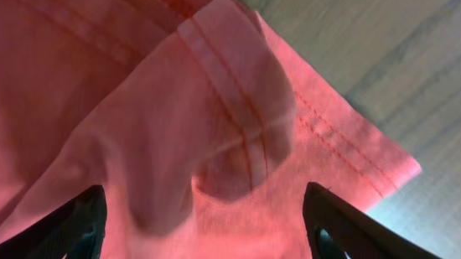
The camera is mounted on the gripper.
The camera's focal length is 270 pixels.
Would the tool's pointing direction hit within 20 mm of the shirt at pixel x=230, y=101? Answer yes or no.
no
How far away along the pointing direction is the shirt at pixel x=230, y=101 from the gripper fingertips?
About 14 mm.
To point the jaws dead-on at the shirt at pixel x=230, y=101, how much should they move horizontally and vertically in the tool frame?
Right: 9 mm; up: 34 mm.
